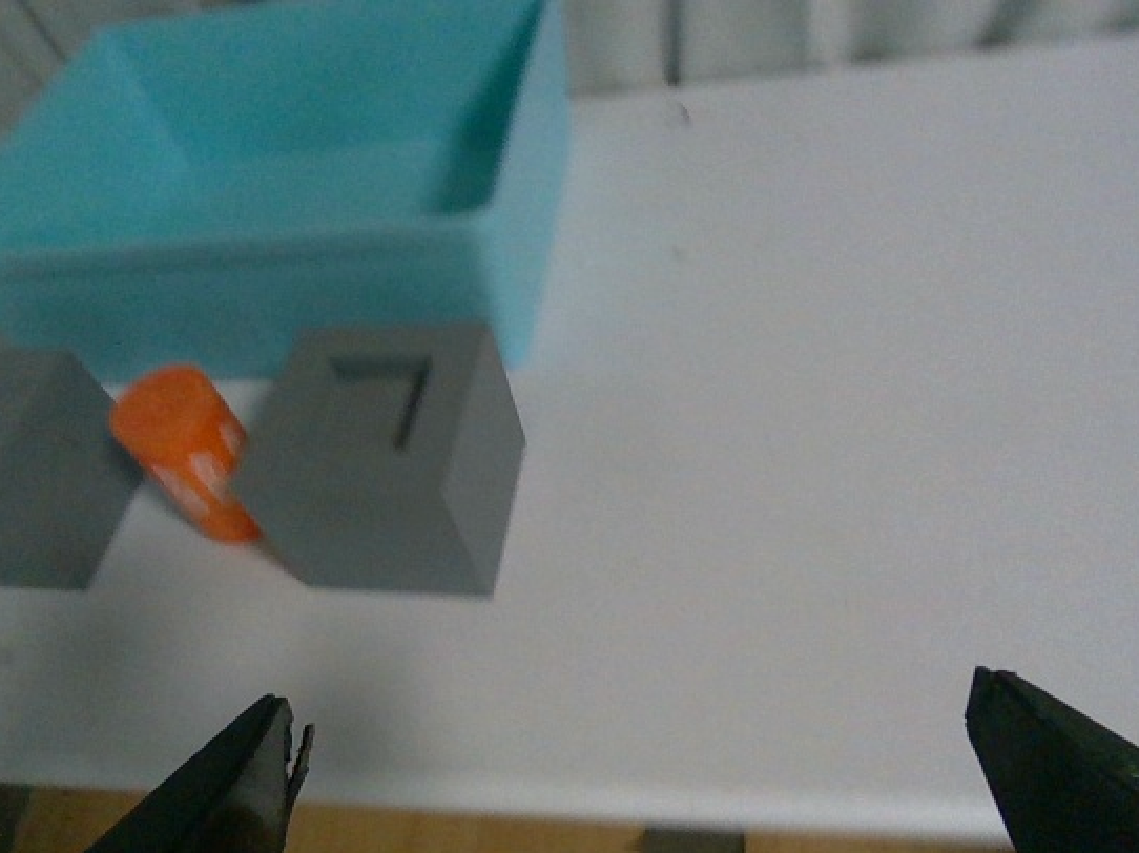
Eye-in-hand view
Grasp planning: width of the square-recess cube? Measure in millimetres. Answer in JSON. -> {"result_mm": 123}
